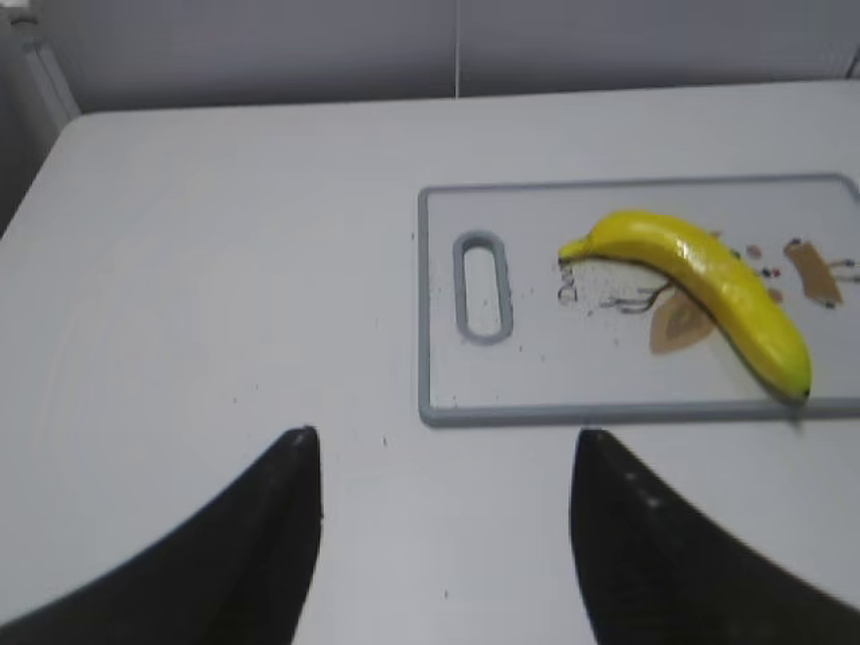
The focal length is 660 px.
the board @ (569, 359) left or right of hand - Right
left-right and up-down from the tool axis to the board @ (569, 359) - 3.4 in to the right and 4.7 in down
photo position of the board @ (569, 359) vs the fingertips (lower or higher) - Higher
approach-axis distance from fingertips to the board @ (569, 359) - 12.0 in
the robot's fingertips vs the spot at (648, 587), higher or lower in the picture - Higher
